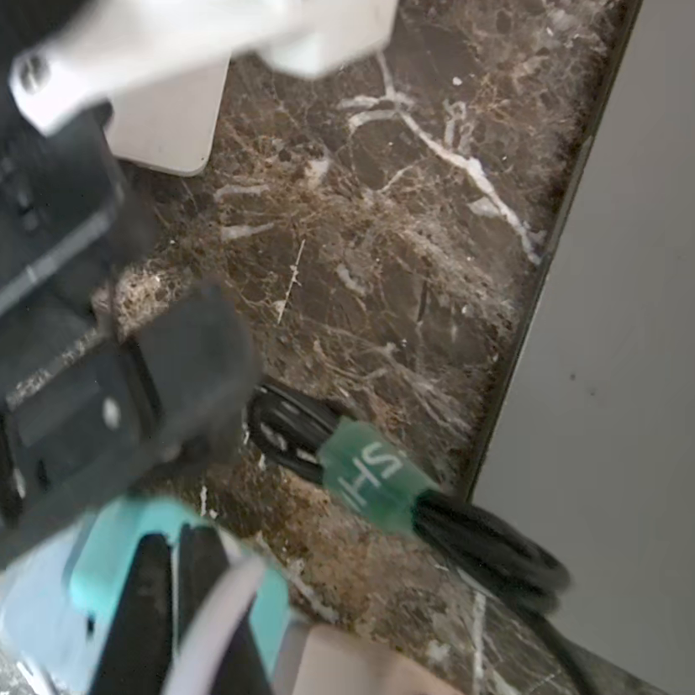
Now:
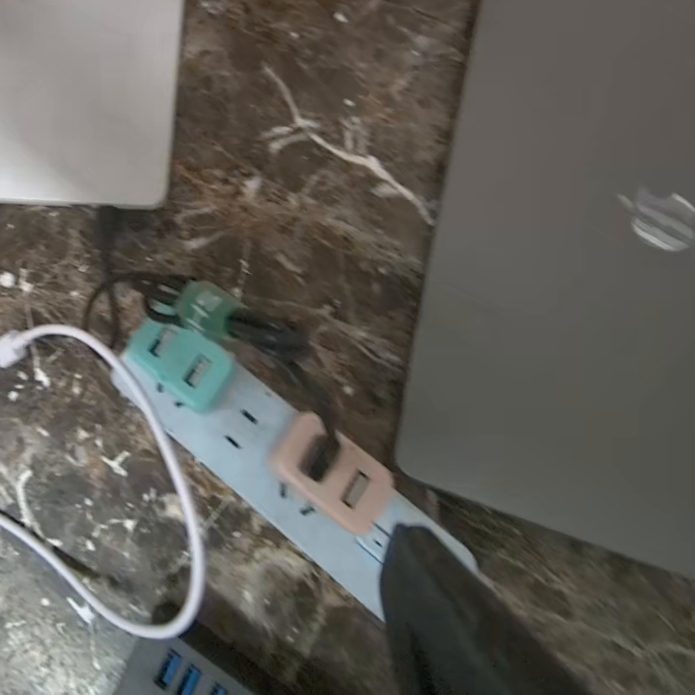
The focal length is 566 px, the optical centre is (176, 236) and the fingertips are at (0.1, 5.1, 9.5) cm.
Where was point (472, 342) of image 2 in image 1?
[565, 427]
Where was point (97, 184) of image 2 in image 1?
[120, 132]
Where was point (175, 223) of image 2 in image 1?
[212, 199]
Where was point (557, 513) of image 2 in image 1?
[626, 651]
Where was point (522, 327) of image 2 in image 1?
[626, 418]
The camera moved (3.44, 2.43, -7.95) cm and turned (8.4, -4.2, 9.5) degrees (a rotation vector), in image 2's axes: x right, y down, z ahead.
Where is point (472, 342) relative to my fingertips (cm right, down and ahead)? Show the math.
Match in image 1: (565, 427)
Lens distortion: small
With the camera's turn undone = (565, 427) rotated by (-8.4, 4.2, -9.5) degrees = (692, 459)
Parallax in x = 692 − 472 = 220 px
Pixels from centre = 692 − 176 = 516 px
Depth = (focal length × move right − pixels from centre × move ahead) ÷ parallax = (566 × 3.44 − 516 × (-7.95)) ÷ 220 = (1947.04 − (-4102.2)) ÷ 220 = 6049.24 ÷ 220 = 27.5 cm
Right of the camera ≈ 14.4 cm
Down from the camera ≈ 4.8 cm
From the fingertips = (right, down, depth) − fingertips = (14.4, 4.8, 27.5) − (0.1, 5.1, 9.5) = (14.3, -0.3, 18.0) cm
Between the fingers? no
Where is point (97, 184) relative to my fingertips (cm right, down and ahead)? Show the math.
Match in image 1: (120, 132)
Lens distortion: small
With the camera's turn undone = (120, 132) rotated by (-8.4, 4.2, -9.5) degrees = (153, 223)
Parallax in x = 153 − 97 = 56 px
Pixels from centre = 153 − 176 = -23 px
Depth = (focal length × move right − pixels from centre × move ahead) ÷ parallax = (566 × 3.44 − (-23) × (-7.95)) ÷ 56 = (1947.04 − 182.85) ÷ 56 = 1764.19 ÷ 56 = 31.5 cm
Right of the camera ≈ -4.5 cm
Down from the camera ≈ -2.7 cm
From the fingertips = (right, down, depth) − fingertips = (-4.5, -2.7, 31.5) − (0.1, 5.1, 9.5) = (-4.6, -7.8, 22.0) cm
Between the fingers? no
